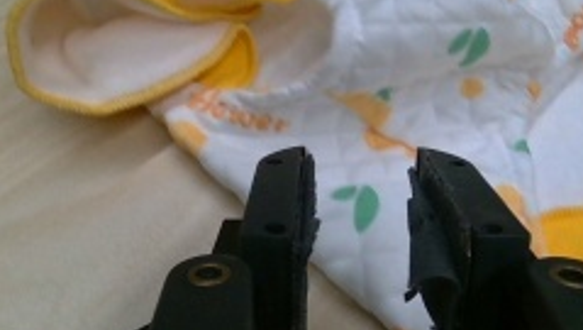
- ok so the open sleeve at pixel column 154, row 40 and the spot at column 467, row 304, which one is further away from the camera in this shot
Answer "absent" if you can't see it.
- Probably the open sleeve at pixel column 154, row 40.
- The spot at column 84, row 326 vs the spot at column 303, row 216, which is nearer the lens?
- the spot at column 303, row 216
- How far do you reckon the spot at column 271, row 147 is from the spot at column 162, row 319, in mm?
- approx 92 mm
